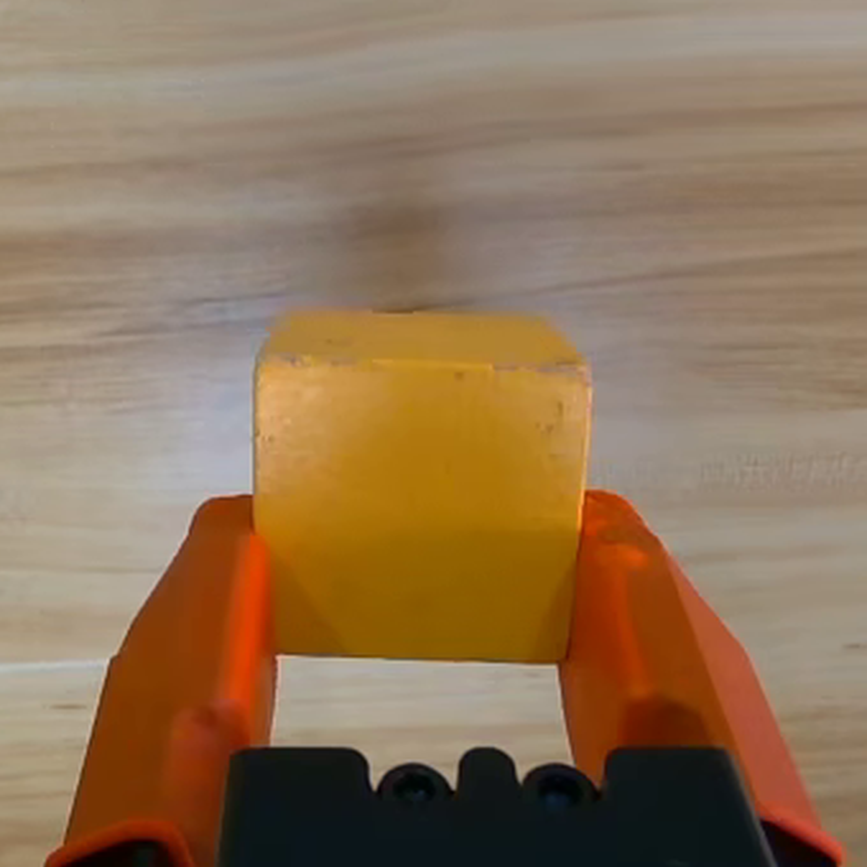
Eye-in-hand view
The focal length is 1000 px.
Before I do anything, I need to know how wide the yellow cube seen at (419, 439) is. 41 millimeters
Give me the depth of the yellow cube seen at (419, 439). 125 millimeters
